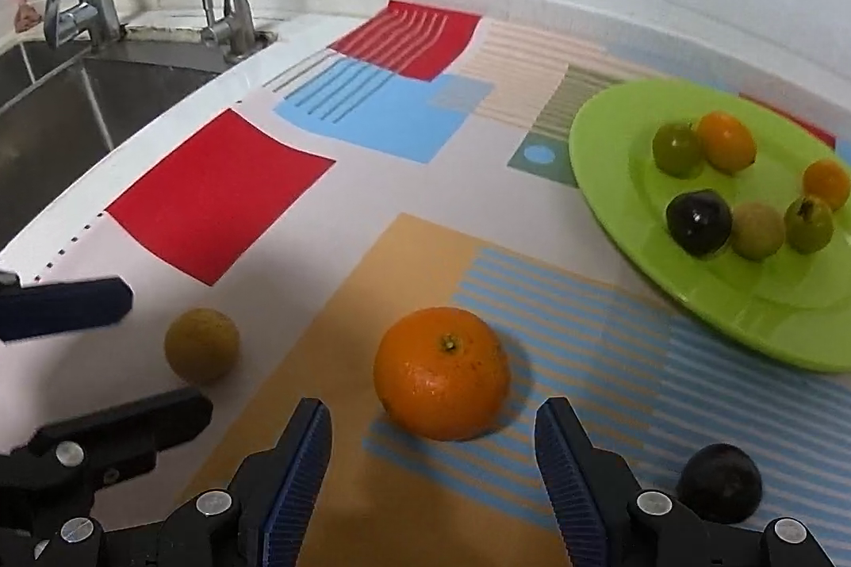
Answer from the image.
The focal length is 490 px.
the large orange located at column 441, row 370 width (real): 3.9 centimetres
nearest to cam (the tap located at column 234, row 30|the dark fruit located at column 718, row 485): The dark fruit
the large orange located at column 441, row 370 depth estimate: 13.1 centimetres
